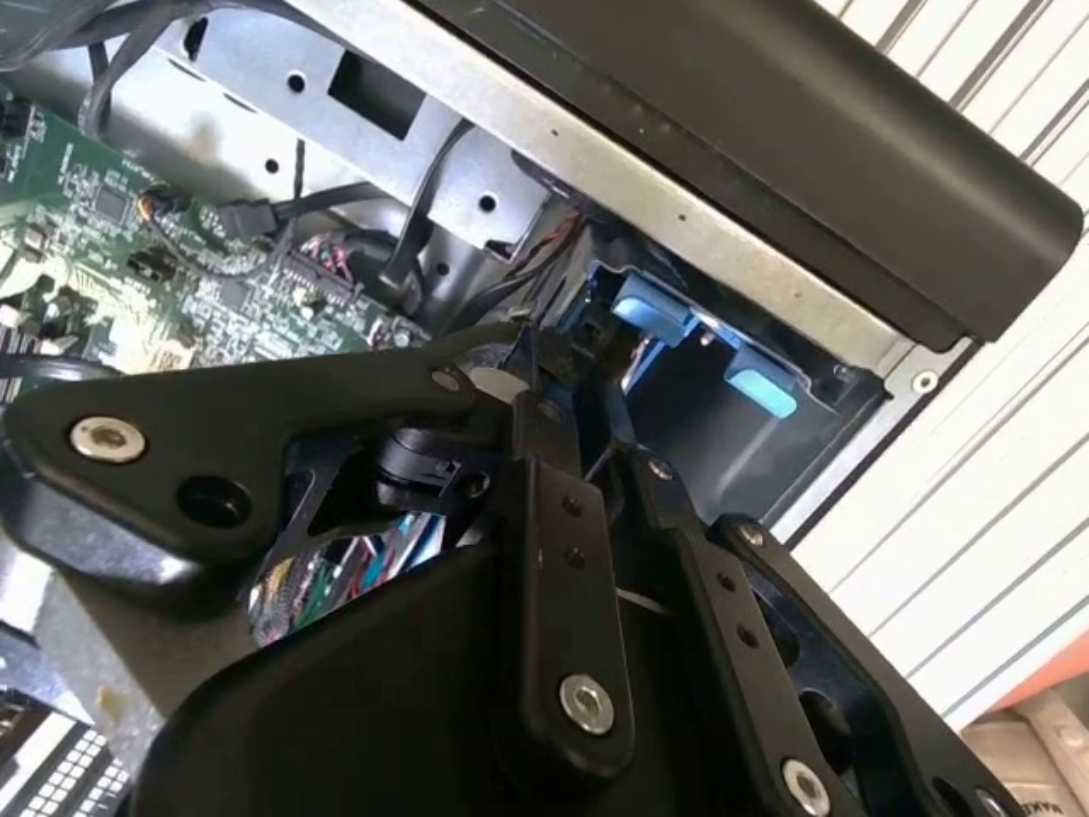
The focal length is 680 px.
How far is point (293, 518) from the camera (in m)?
0.089
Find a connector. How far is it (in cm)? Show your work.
Position in the image: (247, 220)
Edges: (222, 226), (273, 212)
Apparent size = √((273 - 222)² + (226 - 212)²) = 53 px
Real size ≈ 1.9 cm
Depth = focal length · real size / apparent size = 680 · 1.9 / 53 = 24.4 cm
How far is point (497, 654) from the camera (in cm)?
7.2
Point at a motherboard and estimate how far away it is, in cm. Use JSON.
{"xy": [92, 290], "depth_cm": 29.2}
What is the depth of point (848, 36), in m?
0.119
